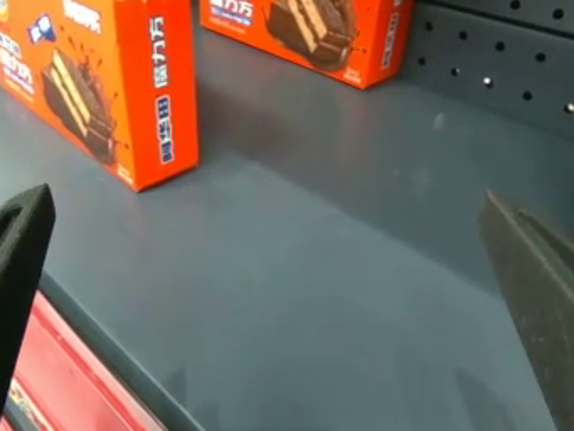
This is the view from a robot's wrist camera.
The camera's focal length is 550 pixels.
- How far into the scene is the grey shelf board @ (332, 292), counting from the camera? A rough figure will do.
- 23 cm.
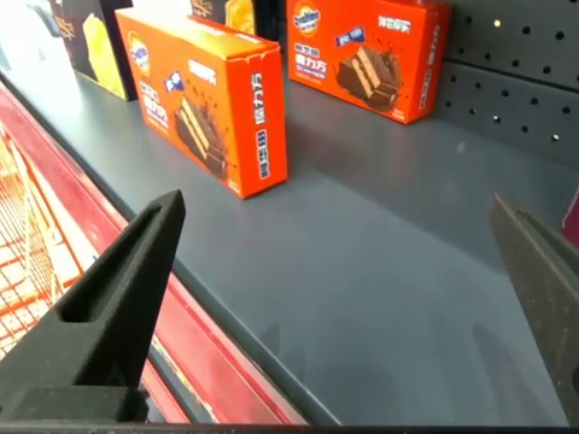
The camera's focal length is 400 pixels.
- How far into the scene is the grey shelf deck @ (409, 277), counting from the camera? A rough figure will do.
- 22 cm.
